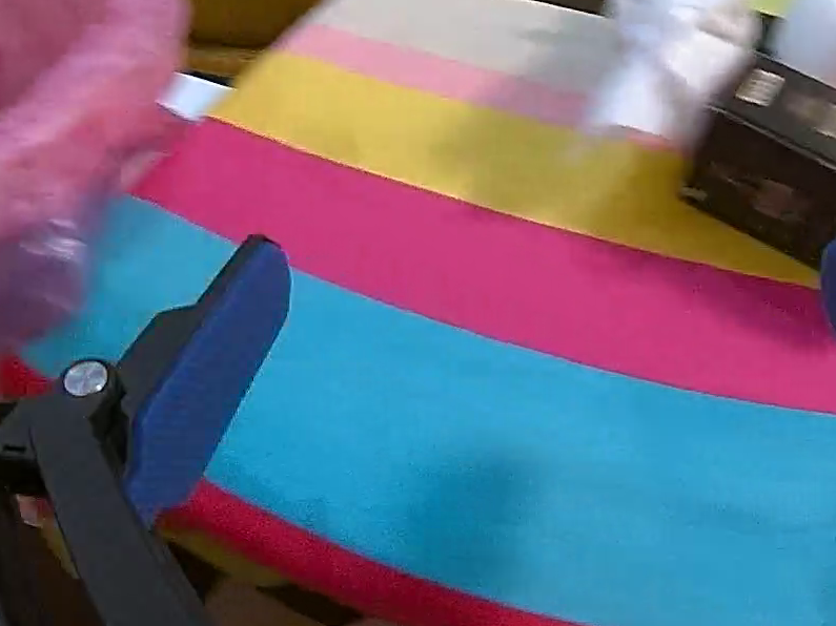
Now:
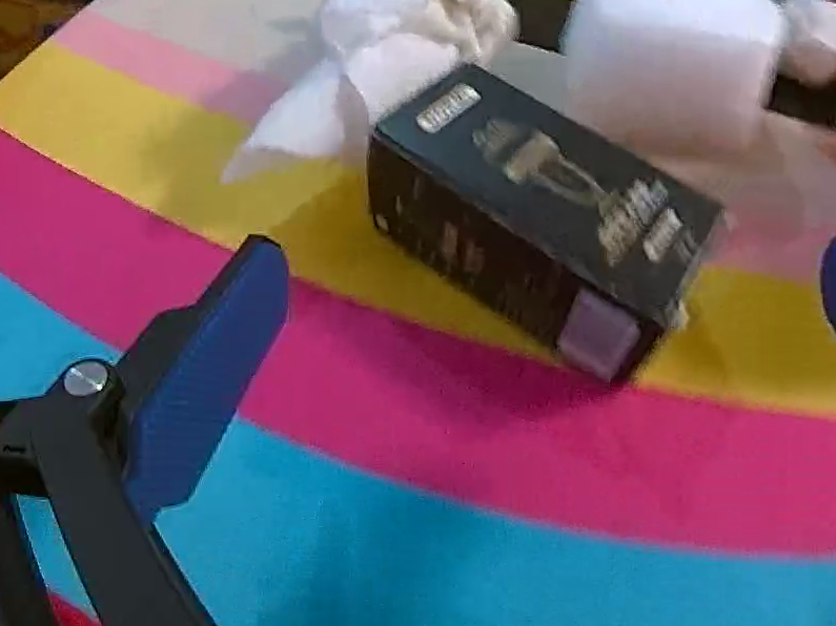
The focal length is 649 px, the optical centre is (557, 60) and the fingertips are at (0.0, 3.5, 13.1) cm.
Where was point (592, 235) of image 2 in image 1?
out of view
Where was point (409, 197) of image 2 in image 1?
[739, 163]
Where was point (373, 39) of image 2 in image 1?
[681, 34]
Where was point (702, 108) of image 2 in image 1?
out of view
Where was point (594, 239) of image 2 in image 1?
out of view
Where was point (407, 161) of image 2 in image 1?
[749, 128]
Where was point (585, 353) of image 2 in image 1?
out of view
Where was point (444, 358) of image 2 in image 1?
[769, 298]
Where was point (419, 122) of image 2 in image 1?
[743, 98]
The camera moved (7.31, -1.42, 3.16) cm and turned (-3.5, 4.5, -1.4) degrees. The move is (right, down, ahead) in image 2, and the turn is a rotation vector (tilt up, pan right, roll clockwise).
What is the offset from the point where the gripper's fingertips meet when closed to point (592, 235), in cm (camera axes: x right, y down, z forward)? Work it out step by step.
Match in image 1: out of view, so can't triangulate
Estimated depth ≈ 13.6 cm
Right of the camera = (x - centre x) × depth / focal length = (592 - 557) × 13.6 / 649 = 0.7 cm
Down from the camera = (y - centre y) × depth / focal length = (235 - 60) × 13.6 / 649 = 3.7 cm
Offset = (right, down, depth) - fingertips = (0.7, 3.7, 13.6) - (0.0, 3.5, 13.1) = (0.7, 0.2, 0.5) cm
Between the fingers? yes
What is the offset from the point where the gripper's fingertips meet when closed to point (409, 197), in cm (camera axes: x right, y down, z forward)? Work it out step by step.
Match in image 1: (739, 163)
Lens distortion: small
Without the rotation = (739, 163) rotated by (3.5, -4.5, 1.4) degrees = (682, 125)
Disparity in x = 682 - 409 = 273 px
Pixels from centre = 682 - 557 = 125 px
Depth = (focal length × move right - pixels from centre × move ahead) / disparity = (649 × 7.31 - 125 × 3.16) / 273 = (4744.19 - 395) / 273 = 4349.19 / 273 = 15.9 cm
Right of the camera ≈ -3.8 cm
Down from the camera ≈ 3.5 cm
Offset = (right, down, depth) - fingertips = (-3.8, 3.5, 15.9) - (0.0, 3.5, 13.1) = (-3.8, 0.0, 2.8) cm
Between the fingers? no
